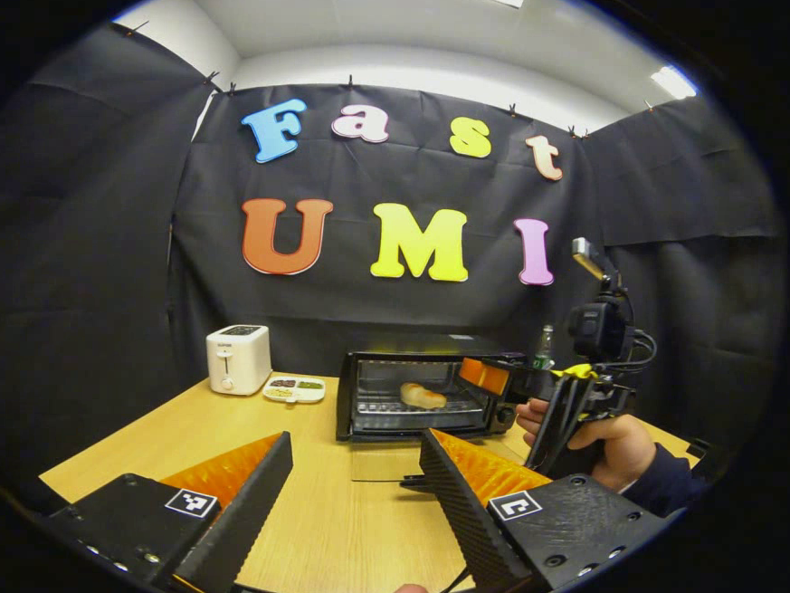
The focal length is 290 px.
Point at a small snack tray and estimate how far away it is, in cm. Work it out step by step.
Pixel: (294, 389)
Edge pixels: (261, 389), (326, 389)
Span in the image = 326 − 261 = 65 px
Real span ≈ 15.3 cm
Depth = focal length × real span ÷ span in the image = 290 × 15.3 ÷ 65 = 68.3 cm
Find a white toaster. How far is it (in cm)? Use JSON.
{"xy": [239, 358], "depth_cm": 58.7}
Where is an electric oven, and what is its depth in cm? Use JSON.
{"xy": [422, 395], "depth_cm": 48.4}
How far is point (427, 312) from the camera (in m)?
0.91
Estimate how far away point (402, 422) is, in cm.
47.1
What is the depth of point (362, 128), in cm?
89.5
